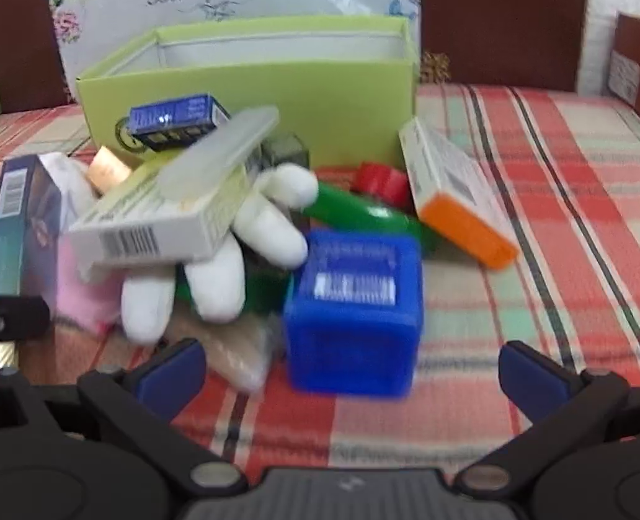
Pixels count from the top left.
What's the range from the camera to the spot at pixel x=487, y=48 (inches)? 18.6
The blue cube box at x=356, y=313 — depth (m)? 0.168
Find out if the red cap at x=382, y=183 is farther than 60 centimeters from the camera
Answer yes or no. no
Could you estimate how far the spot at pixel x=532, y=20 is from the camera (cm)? 44.2
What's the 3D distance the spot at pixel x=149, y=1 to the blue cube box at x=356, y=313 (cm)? 50.7
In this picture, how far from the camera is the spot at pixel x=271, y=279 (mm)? 212
